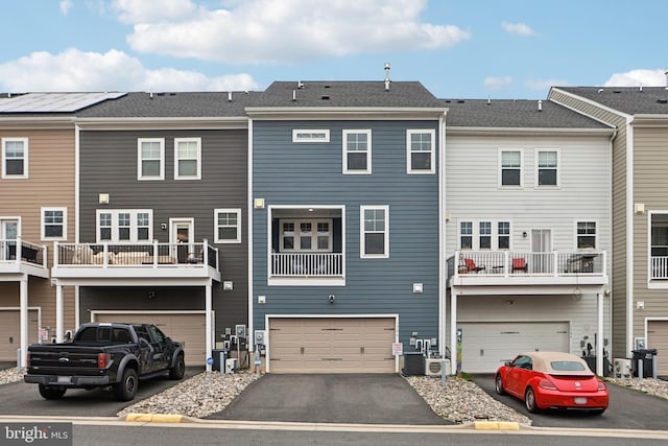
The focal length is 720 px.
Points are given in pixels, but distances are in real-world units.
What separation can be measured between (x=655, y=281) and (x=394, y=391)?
10549 millimetres

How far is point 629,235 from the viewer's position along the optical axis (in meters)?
23.6

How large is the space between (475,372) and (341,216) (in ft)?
22.8

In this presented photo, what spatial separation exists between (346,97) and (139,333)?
11.3m

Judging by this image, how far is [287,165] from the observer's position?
77.5ft

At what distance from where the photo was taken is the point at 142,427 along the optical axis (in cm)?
1338

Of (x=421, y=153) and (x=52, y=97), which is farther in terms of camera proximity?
(x=52, y=97)

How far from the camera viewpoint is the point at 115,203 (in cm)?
2433

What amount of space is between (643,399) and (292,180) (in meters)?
12.1

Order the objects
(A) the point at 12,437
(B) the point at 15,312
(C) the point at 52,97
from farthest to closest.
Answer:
(C) the point at 52,97, (B) the point at 15,312, (A) the point at 12,437

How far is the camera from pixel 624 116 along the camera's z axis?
24.1 metres

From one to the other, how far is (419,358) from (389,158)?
6.51 m

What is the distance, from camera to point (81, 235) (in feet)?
79.7

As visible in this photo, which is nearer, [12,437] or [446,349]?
[12,437]

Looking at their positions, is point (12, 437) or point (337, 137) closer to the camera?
point (12, 437)

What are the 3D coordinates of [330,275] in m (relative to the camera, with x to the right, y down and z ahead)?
(-0.12, 1.70, 23.48)

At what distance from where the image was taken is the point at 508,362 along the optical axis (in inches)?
717

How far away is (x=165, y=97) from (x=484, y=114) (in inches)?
481

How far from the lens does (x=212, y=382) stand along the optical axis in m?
19.5

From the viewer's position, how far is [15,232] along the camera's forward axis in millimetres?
24625

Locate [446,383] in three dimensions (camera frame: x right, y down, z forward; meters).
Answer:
(3.14, 4.49, 20.20)

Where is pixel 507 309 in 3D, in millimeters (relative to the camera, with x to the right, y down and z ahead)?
(5904, 2943, 24547)

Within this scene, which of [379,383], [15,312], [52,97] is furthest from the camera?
[52,97]
